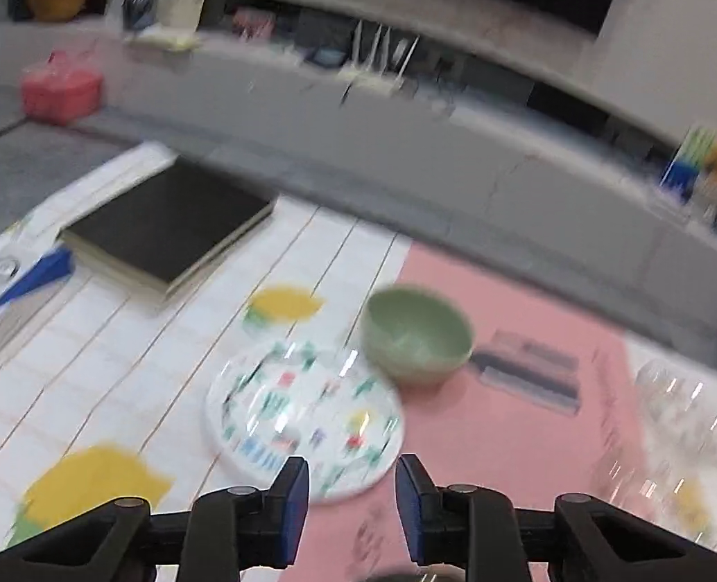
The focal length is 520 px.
- camera to the surface at x=573, y=59 distance pls
A rough figure will do.
- 1.5 m.
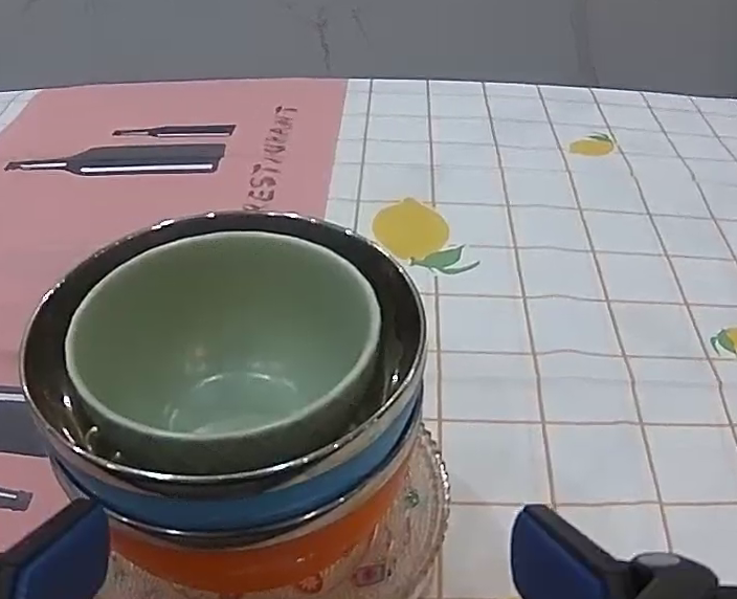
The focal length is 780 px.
- camera to the surface at x=543, y=31 distance pls
A rough figure will do.
- 1.6 m.
